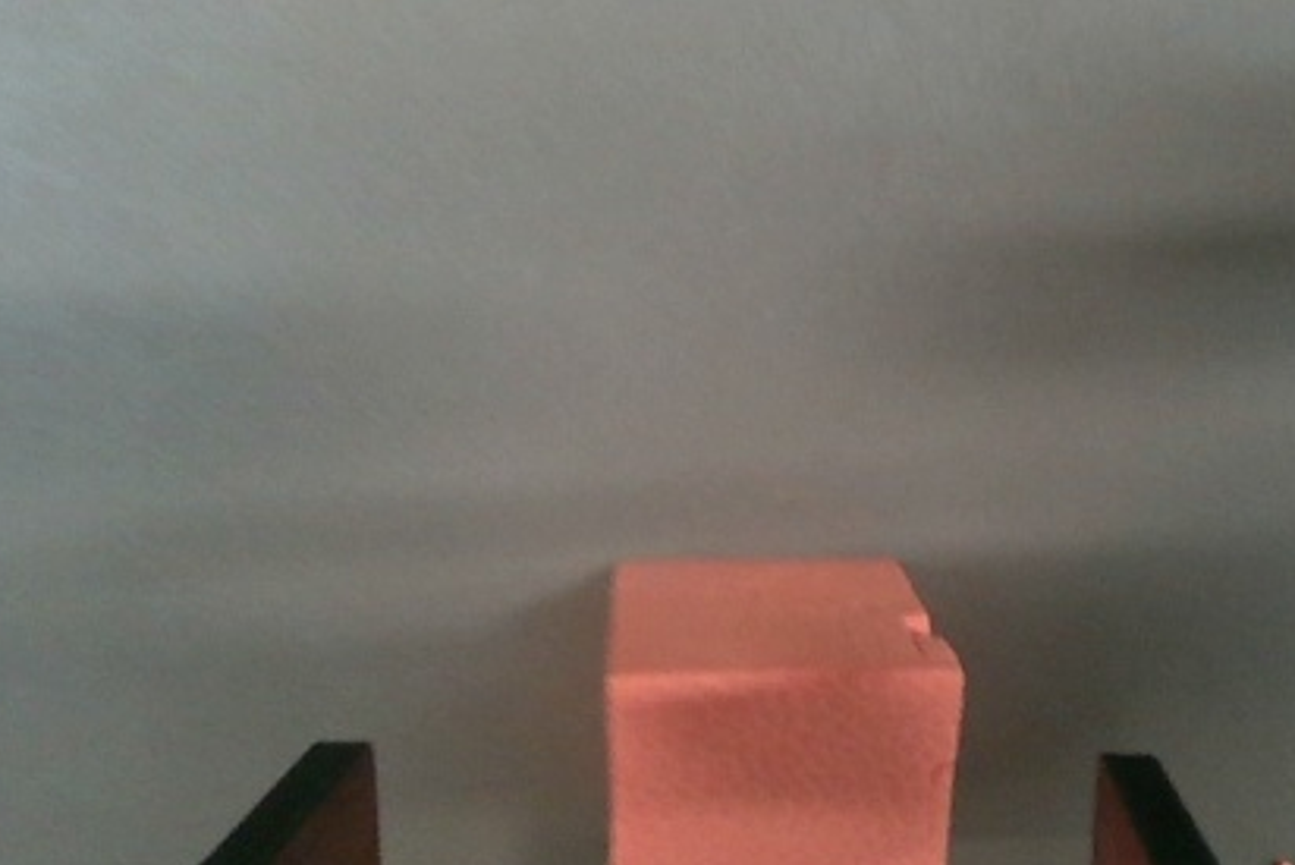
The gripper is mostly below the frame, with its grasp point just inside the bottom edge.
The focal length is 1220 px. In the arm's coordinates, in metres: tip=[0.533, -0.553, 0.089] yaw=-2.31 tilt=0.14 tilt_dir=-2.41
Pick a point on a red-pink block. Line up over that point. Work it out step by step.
Red-pink block: pixel (787, 696)
Spot straight below the gripper: (724, 737)
Offset right in the picture ≈ 0.009 m
Offset up in the picture ≈ 0.006 m
Picture right, in the arm's axes = (cos(yaw), sin(yaw)) = (cos(-2.31), sin(-2.31)) = (-0.674, -0.739)
Picture up, in the arm's axes = (-sin(yaw), cos(yaw)) = (0.739, -0.674)
Move = offset right · picture right + offset up · picture up = 0.009 · (-0.674, -0.739) + 0.006 · (0.739, -0.674) = (-0.002, -0.011) m
Goal = tip + move = (0.533, -0.553) + (-0.002, -0.011) = (0.531, -0.564) m
Length of the move = √((-0.002)² + (-0.011)²) = 0.011 m
Already lined up (within 0.02 m)? 0.011 < 0.02, so yes
